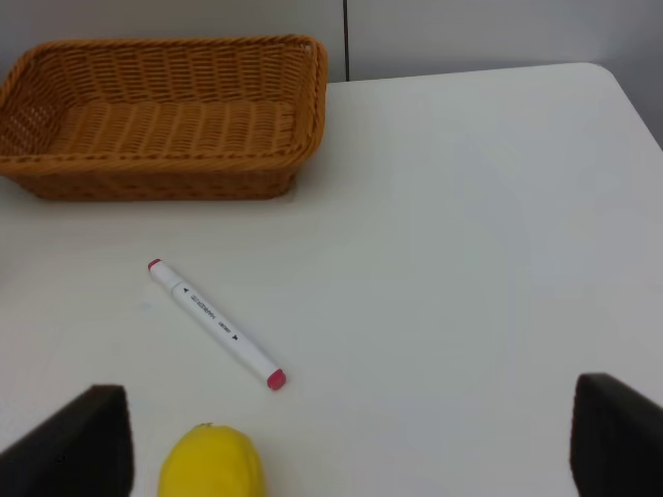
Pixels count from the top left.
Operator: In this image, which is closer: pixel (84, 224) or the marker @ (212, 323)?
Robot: The marker @ (212, 323)
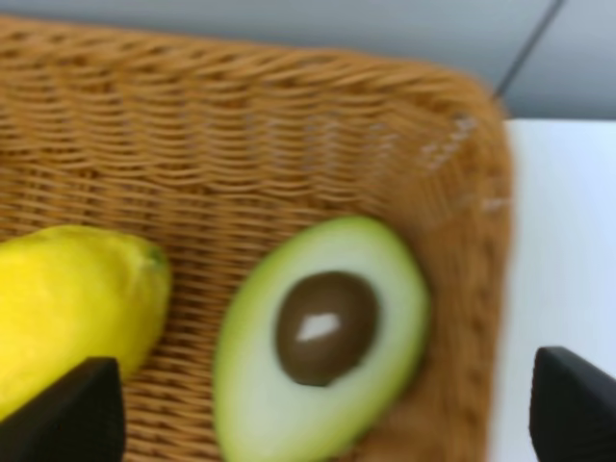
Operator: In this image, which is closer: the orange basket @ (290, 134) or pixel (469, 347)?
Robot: Pixel (469, 347)
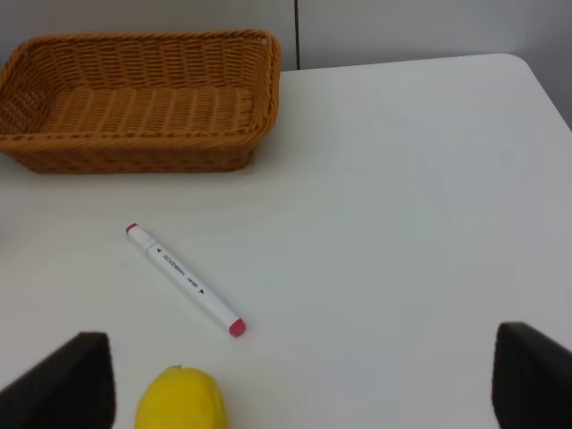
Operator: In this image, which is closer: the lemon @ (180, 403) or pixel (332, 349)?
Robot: The lemon @ (180, 403)
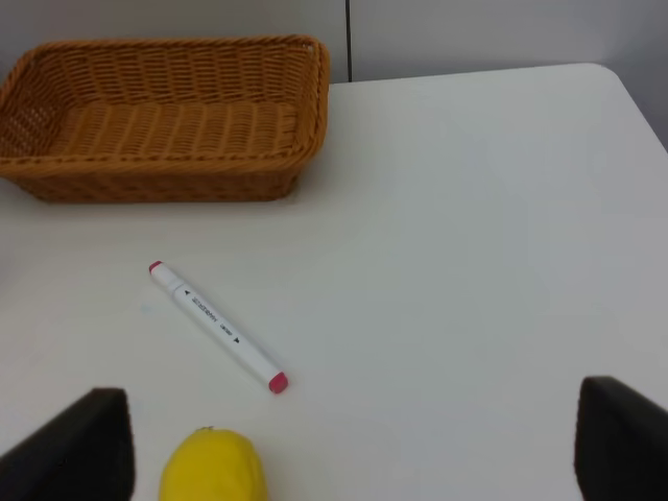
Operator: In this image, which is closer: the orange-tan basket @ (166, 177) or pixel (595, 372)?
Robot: Pixel (595, 372)
